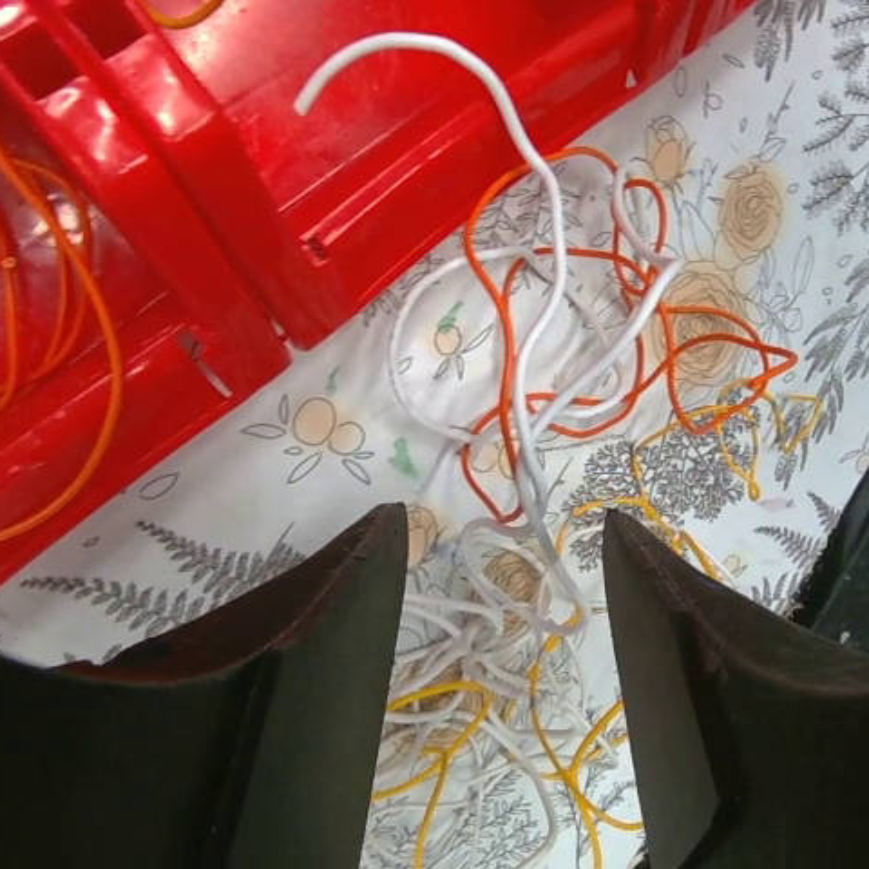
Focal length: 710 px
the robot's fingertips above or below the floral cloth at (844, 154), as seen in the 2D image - Below.
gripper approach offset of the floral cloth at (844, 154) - 15.6 centimetres.
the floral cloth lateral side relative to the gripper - Right.
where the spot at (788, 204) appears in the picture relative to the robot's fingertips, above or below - Above.
